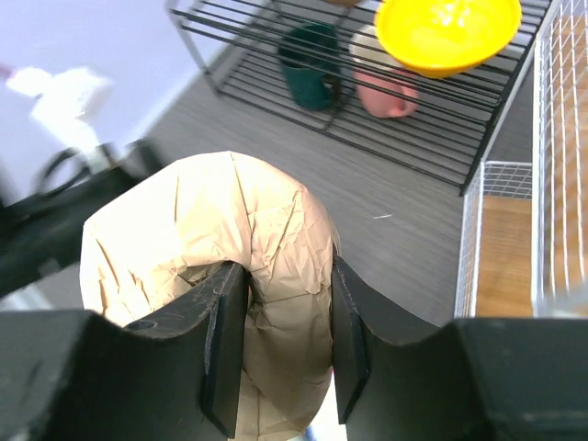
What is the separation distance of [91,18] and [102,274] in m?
0.560

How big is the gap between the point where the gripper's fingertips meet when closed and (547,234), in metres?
0.138

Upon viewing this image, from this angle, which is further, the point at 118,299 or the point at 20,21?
the point at 20,21

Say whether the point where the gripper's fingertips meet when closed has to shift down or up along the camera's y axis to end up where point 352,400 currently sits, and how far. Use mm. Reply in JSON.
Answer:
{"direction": "down", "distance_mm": 25}

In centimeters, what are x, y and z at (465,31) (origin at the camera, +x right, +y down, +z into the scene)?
(15.9, -17.7, 33.4)

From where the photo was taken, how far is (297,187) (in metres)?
0.126

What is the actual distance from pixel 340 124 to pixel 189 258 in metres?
0.455

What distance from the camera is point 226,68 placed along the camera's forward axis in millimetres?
638

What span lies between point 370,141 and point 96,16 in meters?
0.448

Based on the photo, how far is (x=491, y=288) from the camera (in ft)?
1.292

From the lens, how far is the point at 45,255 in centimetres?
24.5

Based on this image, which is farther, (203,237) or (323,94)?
(323,94)

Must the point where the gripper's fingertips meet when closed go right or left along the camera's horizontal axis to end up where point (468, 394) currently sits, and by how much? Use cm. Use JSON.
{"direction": "right", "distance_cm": 2.0}

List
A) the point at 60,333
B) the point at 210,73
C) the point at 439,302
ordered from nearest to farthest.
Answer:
the point at 60,333
the point at 439,302
the point at 210,73

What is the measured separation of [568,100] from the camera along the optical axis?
207 millimetres

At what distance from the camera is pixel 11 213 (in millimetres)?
223

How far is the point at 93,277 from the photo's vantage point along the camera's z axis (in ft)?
0.427

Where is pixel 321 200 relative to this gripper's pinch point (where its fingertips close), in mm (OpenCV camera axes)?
(38, -45, 347)

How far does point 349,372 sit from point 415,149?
1.484ft

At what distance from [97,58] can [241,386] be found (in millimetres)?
614

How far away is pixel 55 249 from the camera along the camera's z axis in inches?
9.75

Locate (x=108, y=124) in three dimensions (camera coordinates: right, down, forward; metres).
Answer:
(-0.325, -0.167, 0.622)

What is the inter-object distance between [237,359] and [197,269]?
1.27 inches

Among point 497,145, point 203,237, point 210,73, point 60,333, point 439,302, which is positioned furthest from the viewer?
point 210,73

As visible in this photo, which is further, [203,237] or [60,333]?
[203,237]

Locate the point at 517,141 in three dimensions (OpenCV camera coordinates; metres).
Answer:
(0.288, -0.102, 0.462)

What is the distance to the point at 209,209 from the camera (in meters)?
0.122
